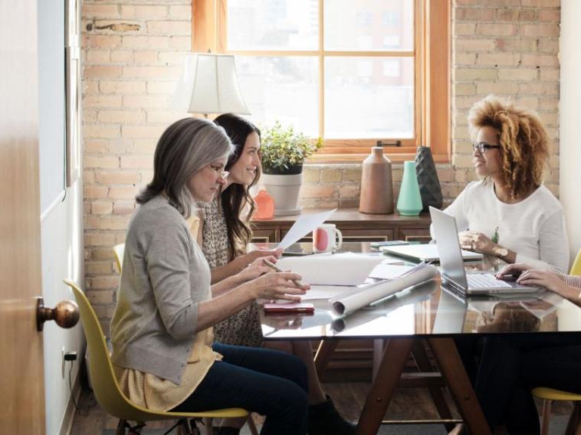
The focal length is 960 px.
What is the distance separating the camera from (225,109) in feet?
14.2

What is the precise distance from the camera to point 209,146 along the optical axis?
2.60 m

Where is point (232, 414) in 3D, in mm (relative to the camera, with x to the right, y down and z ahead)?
(-150, 509, 2495)

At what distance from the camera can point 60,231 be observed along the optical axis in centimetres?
360

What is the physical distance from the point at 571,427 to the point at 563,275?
0.48m

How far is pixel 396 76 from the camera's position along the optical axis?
5045 mm

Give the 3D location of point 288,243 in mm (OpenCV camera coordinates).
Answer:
(-7, 78, 2908)

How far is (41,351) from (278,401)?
0.90m

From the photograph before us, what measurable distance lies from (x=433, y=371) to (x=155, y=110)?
1824mm

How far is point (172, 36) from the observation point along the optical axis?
4670mm

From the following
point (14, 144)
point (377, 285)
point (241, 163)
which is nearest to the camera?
point (14, 144)

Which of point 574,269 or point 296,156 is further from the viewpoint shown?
point 296,156

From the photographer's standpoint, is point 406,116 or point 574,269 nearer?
point 574,269

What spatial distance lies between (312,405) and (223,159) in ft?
3.17

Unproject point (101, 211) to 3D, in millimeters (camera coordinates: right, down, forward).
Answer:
(-906, -29, 4670)

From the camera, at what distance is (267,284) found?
2474 mm

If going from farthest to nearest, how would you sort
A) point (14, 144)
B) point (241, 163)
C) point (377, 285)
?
point (241, 163) > point (377, 285) > point (14, 144)

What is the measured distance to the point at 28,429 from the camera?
5.30ft

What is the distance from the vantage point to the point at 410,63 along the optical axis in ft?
16.5

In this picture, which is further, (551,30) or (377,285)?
(551,30)

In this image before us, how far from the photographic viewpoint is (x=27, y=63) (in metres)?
1.63

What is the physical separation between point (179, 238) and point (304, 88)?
2.72 m

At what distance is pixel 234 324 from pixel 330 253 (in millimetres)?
549
